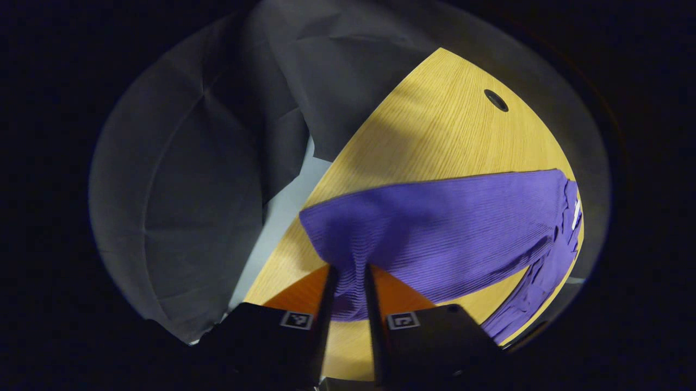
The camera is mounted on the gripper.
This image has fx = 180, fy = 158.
camera range to the point at x=238, y=117 = 36 cm
camera range to the point at x=316, y=285 = 10 cm
camera range to the point at x=358, y=288 = 13 cm
camera range to the point at x=396, y=106 = 15 cm
camera range to the point at x=258, y=209 = 60 cm
